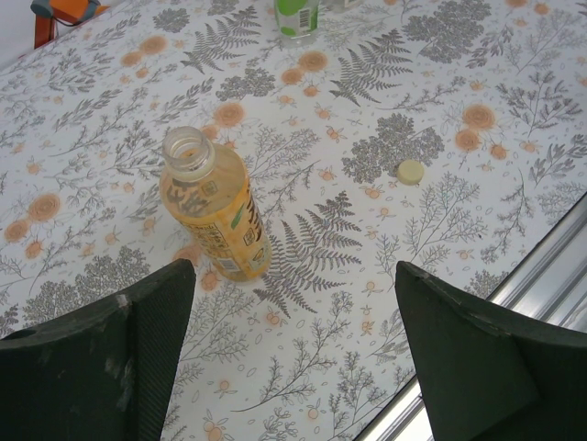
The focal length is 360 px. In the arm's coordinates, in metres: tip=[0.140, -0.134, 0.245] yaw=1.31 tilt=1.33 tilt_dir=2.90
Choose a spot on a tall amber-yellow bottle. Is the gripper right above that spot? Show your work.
Tall amber-yellow bottle: at (220, 220)
Spot straight below the gripper: (307, 343)
Offset right in the image: about -0.054 m
Offset up in the image: about 0.059 m
Image right, in the arm's axes = (cos(yaw), sin(yaw)) = (cos(1.31), sin(1.31)) = (0.258, 0.966)
Image up, in the arm's axes = (-sin(yaw), cos(yaw)) = (-0.966, 0.258)
Move = offset right * image right + offset up * image up = -0.054 * (0.258, 0.966) + 0.059 * (-0.966, 0.258) = (-0.071, -0.037) m
New position = tip + move = (0.140, -0.134) + (-0.071, -0.037) = (0.069, -0.171) m
Length of the move = sqrt((-0.071)^2 + (-0.037)^2) = 0.080 m
Lined up (within 0.02 m)? 0.080 >= 0.02, so no
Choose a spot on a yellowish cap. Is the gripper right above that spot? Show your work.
Yellowish cap: at (410, 170)
Spot straight below the gripper: (307, 343)
Offset right in the image: about 0.124 m
Offset up in the image: about 0.192 m
Image right, in the arm's axes = (cos(yaw), sin(yaw)) = (cos(1.31), sin(1.31)) = (0.258, 0.966)
Image up, in the arm's axes = (-sin(yaw), cos(yaw)) = (-0.966, 0.258)
Move = offset right * image right + offset up * image up = 0.124 * (0.258, 0.966) + 0.192 * (-0.966, 0.258) = (-0.153, 0.169) m
New position = tip + move = (0.140, -0.134) + (-0.153, 0.169) = (-0.013, 0.035) m
Length of the move = sqrt((-0.153)^2 + 0.169^2) = 0.228 m
Lined up (within 0.02 m)? 0.228 >= 0.02, so no
